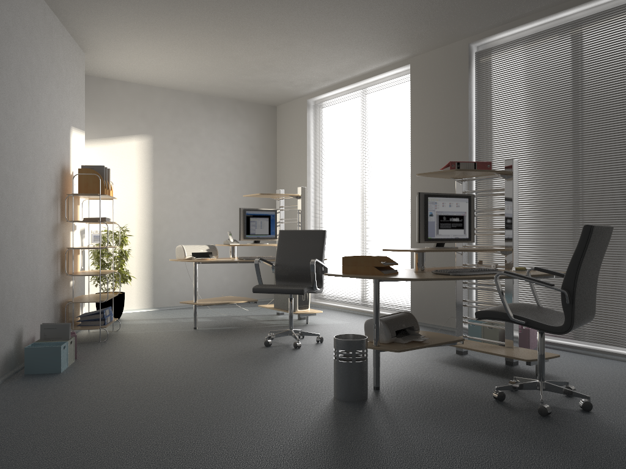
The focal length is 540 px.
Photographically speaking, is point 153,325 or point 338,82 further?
point 338,82

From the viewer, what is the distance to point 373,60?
6.17m

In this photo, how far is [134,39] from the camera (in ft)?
18.1

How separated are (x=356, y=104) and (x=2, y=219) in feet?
15.2

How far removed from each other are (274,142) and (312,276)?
4.03m

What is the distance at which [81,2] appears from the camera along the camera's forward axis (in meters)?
4.63

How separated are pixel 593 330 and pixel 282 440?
3148mm

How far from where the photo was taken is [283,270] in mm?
5215

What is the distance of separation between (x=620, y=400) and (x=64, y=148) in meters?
4.99

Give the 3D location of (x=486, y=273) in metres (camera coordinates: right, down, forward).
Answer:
(1.14, 0.26, 3.55)

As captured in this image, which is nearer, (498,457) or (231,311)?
(498,457)

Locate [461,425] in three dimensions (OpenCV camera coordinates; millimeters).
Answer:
(772, 994, 2813)

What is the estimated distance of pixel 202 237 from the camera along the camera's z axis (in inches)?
301

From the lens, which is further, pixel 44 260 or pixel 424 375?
pixel 44 260

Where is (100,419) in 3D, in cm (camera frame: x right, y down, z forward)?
(-114, 100, 291)

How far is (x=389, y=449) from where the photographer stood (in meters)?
2.50

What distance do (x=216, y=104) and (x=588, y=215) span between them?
5.19m

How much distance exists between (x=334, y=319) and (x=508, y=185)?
2905 mm

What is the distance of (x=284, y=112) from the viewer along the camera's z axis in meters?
8.20

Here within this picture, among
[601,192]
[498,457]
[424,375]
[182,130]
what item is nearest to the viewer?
[498,457]

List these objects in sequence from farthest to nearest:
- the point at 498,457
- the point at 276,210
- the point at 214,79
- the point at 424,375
the point at 214,79 > the point at 276,210 > the point at 424,375 > the point at 498,457

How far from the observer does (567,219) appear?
472 centimetres

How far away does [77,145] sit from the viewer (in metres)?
5.67
